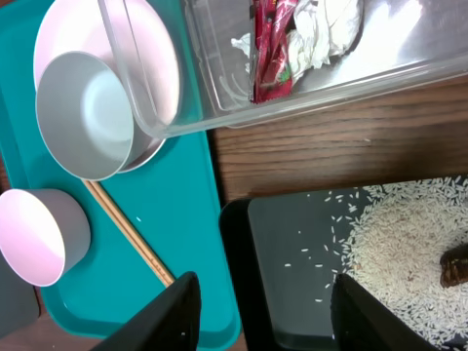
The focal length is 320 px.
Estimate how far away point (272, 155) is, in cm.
29.8
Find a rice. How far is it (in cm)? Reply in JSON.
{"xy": [417, 220], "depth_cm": 26.0}
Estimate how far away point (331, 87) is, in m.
0.260
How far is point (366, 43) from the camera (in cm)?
24.7
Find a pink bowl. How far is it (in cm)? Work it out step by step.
Position in the image: (43, 234)
Edge pixels: (41, 189), (41, 286)
Apparent size = 286 - 189 = 97 px
True size ≈ 11.8 cm
Distance = focal length × true size / apparent size = 320 × 11.8 / 97 = 38.9 cm
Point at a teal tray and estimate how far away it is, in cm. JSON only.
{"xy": [164, 194], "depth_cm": 34.8}
